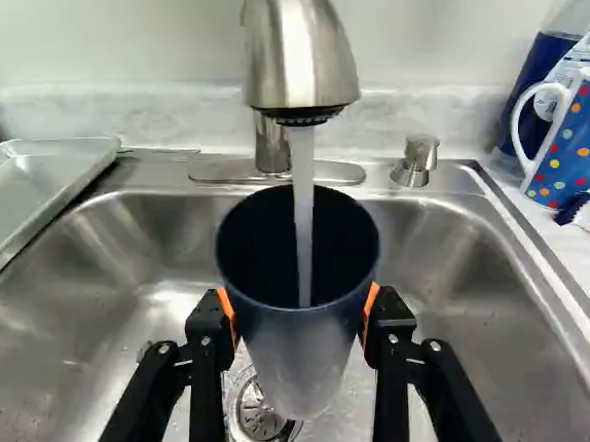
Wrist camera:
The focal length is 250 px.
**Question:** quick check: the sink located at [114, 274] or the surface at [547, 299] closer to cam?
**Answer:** the surface at [547, 299]

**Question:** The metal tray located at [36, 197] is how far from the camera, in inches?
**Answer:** 12.6 in

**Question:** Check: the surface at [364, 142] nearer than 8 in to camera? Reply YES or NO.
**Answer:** NO

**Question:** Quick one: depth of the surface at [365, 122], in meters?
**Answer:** 0.383 m

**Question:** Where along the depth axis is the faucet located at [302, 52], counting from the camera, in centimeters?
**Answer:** 9.6 cm

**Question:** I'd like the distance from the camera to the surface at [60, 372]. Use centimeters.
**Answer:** 28.6 cm

